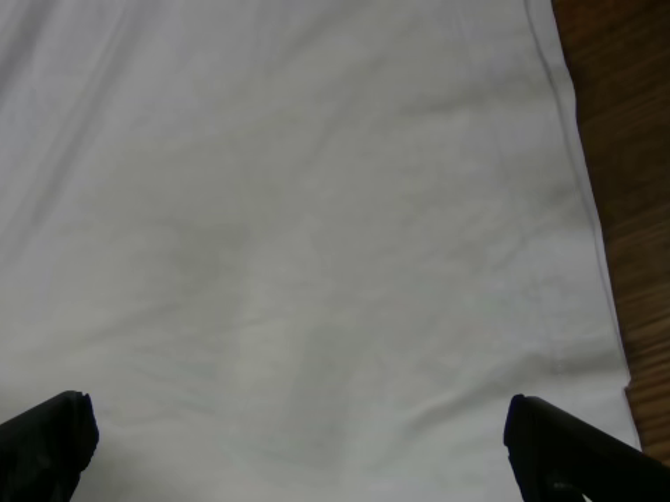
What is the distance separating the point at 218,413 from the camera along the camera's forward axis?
258 mm

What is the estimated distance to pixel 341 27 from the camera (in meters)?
0.206

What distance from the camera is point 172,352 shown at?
25.8 cm

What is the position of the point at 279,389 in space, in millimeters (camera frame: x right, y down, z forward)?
(-31, 76, 246)

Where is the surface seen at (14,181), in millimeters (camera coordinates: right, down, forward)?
(-198, -43, 263)

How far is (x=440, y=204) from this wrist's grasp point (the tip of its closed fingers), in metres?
0.140

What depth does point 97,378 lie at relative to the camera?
275 millimetres

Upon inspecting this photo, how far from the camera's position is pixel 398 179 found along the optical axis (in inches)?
8.37

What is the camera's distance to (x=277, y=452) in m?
0.254

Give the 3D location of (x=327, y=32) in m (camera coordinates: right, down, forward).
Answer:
(-0.004, -0.101, 0.208)

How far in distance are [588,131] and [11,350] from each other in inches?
13.98

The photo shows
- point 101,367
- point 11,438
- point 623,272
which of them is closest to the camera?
point 11,438

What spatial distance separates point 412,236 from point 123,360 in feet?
0.618

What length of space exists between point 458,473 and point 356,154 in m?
0.167

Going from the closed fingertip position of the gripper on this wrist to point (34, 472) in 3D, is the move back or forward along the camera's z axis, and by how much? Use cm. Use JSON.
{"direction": "back", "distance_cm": 2.2}

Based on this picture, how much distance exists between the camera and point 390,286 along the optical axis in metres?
0.222

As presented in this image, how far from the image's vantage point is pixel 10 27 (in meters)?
0.244

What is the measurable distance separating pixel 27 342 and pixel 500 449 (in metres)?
0.291

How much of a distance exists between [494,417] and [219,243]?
0.162 metres

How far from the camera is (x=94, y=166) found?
248 millimetres

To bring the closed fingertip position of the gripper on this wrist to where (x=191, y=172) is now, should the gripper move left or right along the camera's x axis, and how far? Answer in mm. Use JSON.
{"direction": "left", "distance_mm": 69}

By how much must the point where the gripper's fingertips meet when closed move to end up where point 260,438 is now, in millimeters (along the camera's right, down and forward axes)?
(-35, 72, 160)

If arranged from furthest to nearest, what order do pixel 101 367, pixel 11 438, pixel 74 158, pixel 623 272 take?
pixel 101 367, pixel 74 158, pixel 623 272, pixel 11 438

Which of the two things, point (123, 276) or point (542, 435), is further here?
point (123, 276)

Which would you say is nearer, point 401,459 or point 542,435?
point 542,435

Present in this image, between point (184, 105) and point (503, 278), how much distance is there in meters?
0.178

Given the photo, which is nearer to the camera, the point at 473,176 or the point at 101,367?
the point at 473,176
